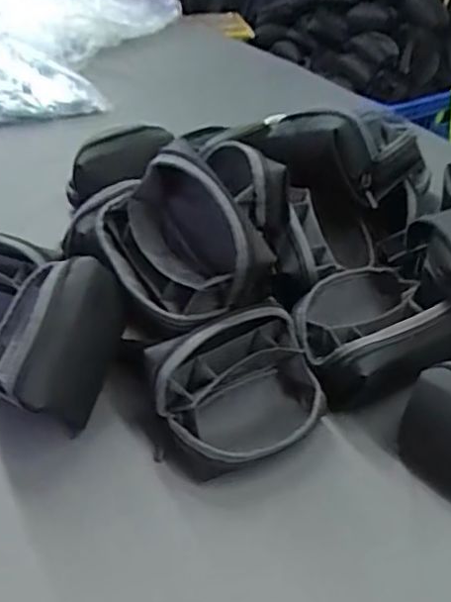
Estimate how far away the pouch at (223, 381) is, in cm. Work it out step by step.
Endpoints: (157, 419), (306, 360)
Physical size ~ 16.2 cm
Apparent size = sqrt((306 - 157)**2 + (419 - 360)**2) = 160 px
Focal length ~ 600 px
Depth = focal length * physical size / apparent size = 600 * 16.2 / 160 = 60.8 cm
